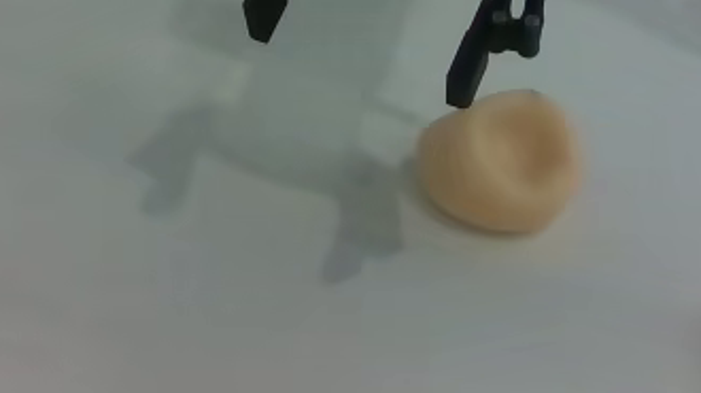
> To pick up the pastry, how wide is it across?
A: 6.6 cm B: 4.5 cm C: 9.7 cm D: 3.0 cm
A
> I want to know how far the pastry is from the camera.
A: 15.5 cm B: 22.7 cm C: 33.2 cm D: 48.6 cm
D
